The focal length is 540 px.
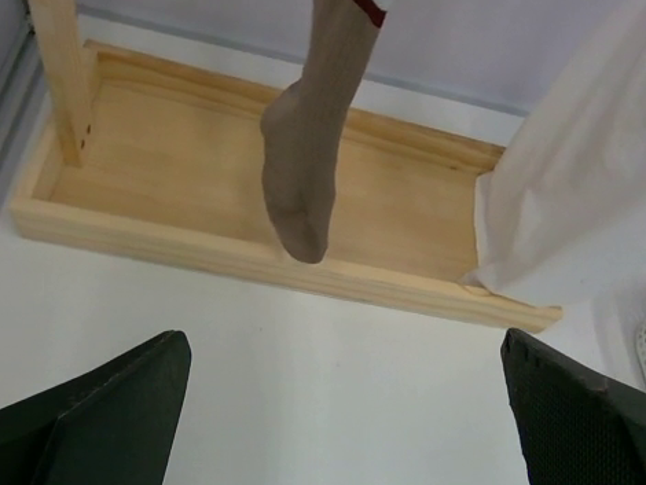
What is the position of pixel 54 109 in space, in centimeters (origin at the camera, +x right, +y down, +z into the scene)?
(-25.1, -12.4, 51.4)

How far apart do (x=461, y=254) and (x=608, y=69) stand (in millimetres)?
249

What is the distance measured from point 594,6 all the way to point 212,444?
0.709m

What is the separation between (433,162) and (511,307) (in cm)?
23.2

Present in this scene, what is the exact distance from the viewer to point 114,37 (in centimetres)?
70.5

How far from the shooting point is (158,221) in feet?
1.875

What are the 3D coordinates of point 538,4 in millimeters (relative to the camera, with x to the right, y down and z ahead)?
(283, -311, 711)

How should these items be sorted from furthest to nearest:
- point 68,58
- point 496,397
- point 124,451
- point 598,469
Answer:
point 496,397, point 68,58, point 124,451, point 598,469

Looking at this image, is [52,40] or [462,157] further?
[462,157]

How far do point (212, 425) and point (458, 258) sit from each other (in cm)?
34.4

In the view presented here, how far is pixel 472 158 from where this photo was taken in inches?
27.75

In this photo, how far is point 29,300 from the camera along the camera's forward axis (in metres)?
0.500

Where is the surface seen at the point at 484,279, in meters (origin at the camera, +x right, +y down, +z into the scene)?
(0.177, 0.041, 0.582)

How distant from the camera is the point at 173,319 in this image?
523 mm

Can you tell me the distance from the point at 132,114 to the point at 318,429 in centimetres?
41.3

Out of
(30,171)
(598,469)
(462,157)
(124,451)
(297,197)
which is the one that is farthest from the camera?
(462,157)

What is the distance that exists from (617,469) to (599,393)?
0.050ft

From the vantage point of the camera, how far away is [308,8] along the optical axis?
2.389 feet

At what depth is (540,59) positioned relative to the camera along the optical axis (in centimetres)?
78.0

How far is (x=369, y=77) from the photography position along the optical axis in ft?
2.604

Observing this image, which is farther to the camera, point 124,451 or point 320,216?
point 320,216

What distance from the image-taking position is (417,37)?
757 millimetres

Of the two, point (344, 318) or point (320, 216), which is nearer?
point (320, 216)
